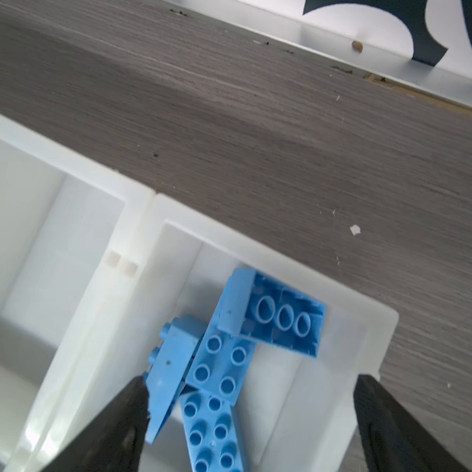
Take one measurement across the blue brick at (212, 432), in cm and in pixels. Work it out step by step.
Real size ≈ 3.2 cm
Edge pixels: (186, 438), (239, 427)
Apparent size = sqrt((239 - 186)^2 + (438 - 427)^2) = 54 px
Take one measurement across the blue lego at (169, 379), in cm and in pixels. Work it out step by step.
Real size ≈ 2.2 cm
Edge pixels: (148, 372), (184, 385)
Apparent size = sqrt((184 - 148)^2 + (385 - 372)^2) = 38 px
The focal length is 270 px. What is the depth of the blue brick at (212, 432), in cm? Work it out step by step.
Distance = focal length * real size / apparent size = 270 * 3.2 / 54 = 16.0 cm
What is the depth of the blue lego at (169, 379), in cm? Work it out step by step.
Distance = focal length * real size / apparent size = 270 * 2.2 / 38 = 15.6 cm
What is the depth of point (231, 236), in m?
0.12
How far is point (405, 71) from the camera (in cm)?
22.8
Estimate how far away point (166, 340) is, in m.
0.16
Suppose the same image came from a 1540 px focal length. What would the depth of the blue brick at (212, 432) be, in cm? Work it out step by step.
Distance = focal length * real size / apparent size = 1540 * 3.2 / 54 = 91.3 cm
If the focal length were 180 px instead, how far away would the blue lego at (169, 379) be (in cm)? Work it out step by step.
Distance = focal length * real size / apparent size = 180 * 2.2 / 38 = 10.4 cm
